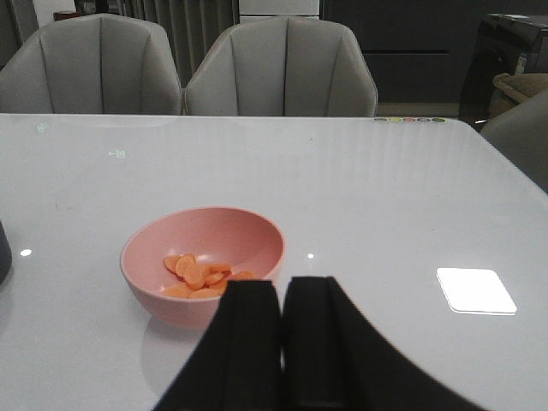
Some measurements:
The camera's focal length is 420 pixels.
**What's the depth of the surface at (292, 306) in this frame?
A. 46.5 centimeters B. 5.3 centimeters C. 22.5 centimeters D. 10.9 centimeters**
D. 10.9 centimeters

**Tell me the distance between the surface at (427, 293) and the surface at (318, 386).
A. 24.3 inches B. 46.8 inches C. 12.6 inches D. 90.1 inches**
C. 12.6 inches

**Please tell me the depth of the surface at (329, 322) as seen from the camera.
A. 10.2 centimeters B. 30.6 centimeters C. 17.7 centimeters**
A. 10.2 centimeters

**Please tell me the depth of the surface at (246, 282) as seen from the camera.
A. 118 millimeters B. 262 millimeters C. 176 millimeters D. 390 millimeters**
A. 118 millimeters

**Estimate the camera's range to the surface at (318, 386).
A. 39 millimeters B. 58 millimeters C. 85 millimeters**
C. 85 millimeters

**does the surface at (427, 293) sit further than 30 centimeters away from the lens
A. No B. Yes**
B. Yes

